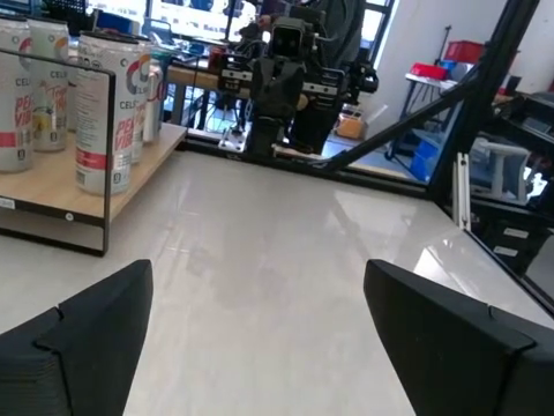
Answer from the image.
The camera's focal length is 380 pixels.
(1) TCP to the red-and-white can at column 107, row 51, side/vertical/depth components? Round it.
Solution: 12 cm left, 8 cm up and 27 cm forward, gripper frame.
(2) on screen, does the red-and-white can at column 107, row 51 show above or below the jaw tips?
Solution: The red-and-white can at column 107, row 51 appears above the jaw tips in the photo.
